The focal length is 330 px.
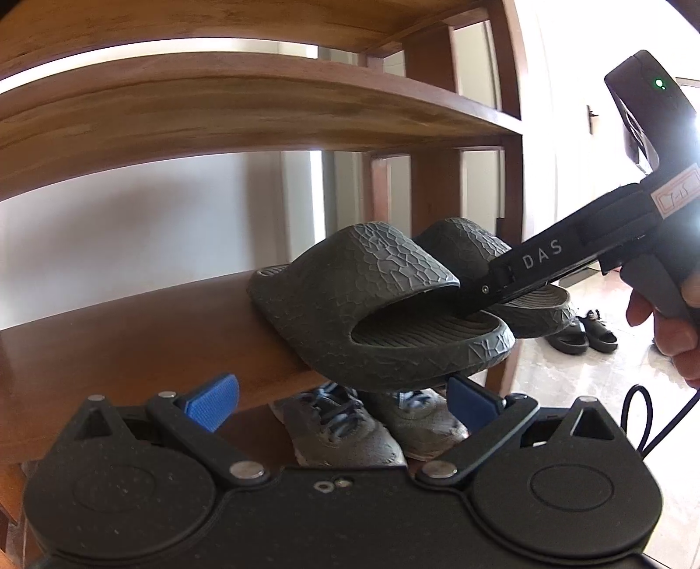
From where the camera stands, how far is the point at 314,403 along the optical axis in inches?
13.04

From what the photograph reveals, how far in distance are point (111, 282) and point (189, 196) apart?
7.41 inches

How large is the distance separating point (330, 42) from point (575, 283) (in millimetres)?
1479

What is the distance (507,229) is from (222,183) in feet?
1.407

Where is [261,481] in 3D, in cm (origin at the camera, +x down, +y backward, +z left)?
(3.6, -5.7, 1.7)

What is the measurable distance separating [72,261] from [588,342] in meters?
1.157

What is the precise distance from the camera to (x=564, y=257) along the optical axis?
151mm

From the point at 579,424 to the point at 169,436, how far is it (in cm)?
12.1

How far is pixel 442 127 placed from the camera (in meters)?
0.308

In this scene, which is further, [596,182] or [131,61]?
[596,182]

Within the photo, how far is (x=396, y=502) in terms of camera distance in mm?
53

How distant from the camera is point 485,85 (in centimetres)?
96.5

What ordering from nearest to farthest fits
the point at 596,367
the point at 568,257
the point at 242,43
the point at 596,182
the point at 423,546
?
the point at 423,546 < the point at 568,257 < the point at 242,43 < the point at 596,367 < the point at 596,182

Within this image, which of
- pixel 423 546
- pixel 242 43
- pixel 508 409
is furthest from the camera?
pixel 242 43

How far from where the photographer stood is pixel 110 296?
1.403ft

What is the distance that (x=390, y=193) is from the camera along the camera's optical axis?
571 mm

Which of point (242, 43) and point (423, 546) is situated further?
point (242, 43)

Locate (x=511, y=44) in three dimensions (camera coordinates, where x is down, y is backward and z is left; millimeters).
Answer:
(-297, -258, -193)

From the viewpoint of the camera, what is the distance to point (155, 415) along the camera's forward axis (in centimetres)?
7.8

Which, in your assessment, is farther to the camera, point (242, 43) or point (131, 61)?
point (242, 43)

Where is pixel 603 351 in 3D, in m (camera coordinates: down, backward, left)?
(0.140, -0.678, -0.697)

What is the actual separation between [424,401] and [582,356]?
61.5 cm

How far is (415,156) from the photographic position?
452mm
